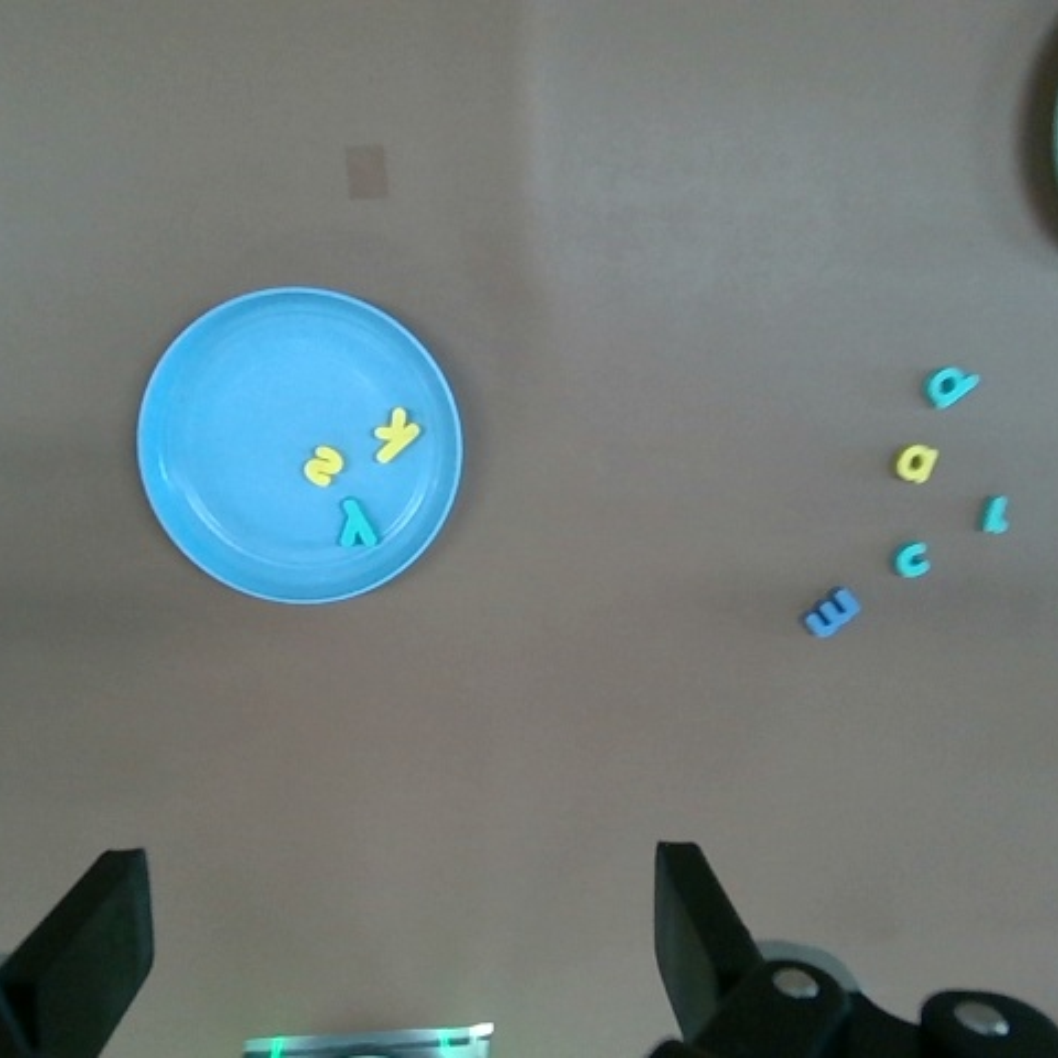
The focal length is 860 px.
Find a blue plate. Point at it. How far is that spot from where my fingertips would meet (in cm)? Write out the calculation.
Where the fingertips would meet: at (407, 861), depth ≈ 16.4 cm
Blue plate: at (289, 373), depth ≈ 53.5 cm
Forward = object depth - fingertip depth = 53.5 - 16.4 = 37.1 cm
Right of the fingertips ≈ -9.7 cm
Down from the fingertips ≈ -16.6 cm
Total distance = √(forward² + right² + down²) = √(37.1² + (-9.7)² + (-16.6)²) = 41.8 cm
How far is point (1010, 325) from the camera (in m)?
0.582
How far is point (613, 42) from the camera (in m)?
0.509
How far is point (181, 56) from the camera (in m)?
0.487
